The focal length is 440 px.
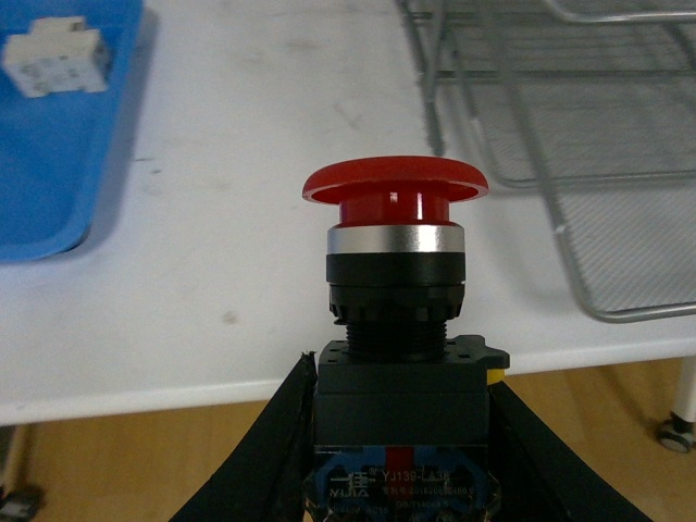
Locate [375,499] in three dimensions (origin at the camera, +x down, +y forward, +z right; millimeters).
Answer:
(41, 77, 5)

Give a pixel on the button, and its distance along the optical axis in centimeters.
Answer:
[394, 327], 8.1 centimeters

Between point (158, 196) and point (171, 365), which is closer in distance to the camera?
point (171, 365)

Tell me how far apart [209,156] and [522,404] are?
1.168ft

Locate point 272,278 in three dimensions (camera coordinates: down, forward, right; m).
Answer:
(0.008, 0.321, -0.055)

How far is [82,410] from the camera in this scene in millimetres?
271

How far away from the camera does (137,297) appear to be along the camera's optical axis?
0.31 metres

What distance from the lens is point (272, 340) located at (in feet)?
0.97

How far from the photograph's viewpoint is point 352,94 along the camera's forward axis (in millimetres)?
424

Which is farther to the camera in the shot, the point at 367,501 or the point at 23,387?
the point at 23,387

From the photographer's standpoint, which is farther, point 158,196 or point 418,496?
point 158,196

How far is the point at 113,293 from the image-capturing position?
31.1cm

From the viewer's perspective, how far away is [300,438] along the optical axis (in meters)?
0.07

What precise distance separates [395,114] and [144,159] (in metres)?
0.23

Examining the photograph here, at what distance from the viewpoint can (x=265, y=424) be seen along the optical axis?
7.5cm

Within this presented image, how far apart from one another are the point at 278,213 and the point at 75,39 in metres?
0.26

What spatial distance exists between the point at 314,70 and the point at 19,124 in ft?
0.91

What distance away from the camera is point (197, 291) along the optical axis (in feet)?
1.03
